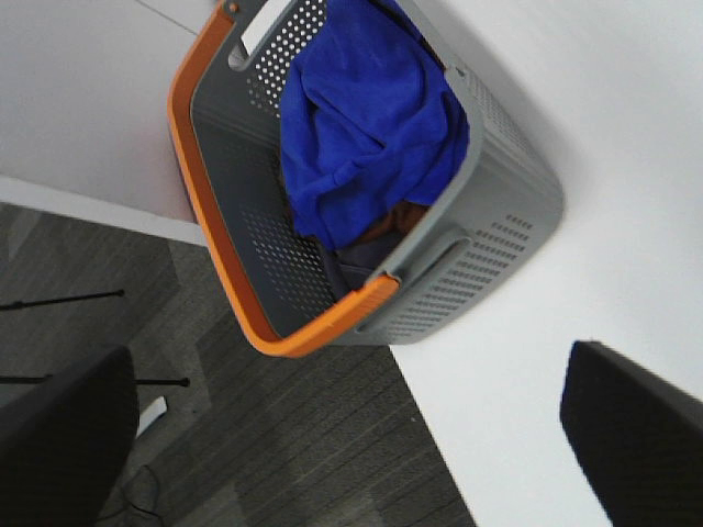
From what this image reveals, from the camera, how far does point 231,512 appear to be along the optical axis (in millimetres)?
1759

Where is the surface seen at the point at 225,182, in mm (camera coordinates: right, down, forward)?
(-135, -62, 591)

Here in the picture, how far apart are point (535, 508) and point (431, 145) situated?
333 mm

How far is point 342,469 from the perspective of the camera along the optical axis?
4.945 feet

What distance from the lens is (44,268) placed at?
9.739ft

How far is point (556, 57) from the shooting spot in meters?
0.526

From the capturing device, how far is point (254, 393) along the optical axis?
178.4 centimetres

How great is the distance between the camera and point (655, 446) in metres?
0.091

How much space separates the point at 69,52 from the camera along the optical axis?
1.900 feet

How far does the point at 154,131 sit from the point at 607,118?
1.521 feet

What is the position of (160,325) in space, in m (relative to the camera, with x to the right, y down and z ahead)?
(-0.761, 0.347, 2.197)

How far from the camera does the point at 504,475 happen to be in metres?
0.486

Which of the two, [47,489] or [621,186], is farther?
[621,186]

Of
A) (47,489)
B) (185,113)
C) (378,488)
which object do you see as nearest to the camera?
(47,489)

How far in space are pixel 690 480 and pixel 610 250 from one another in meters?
0.417

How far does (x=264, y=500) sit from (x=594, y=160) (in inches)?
61.11

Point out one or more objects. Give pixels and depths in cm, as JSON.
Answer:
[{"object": "deep blue towel", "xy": [368, 122], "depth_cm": 57.4}]

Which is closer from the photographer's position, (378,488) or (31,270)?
(378,488)
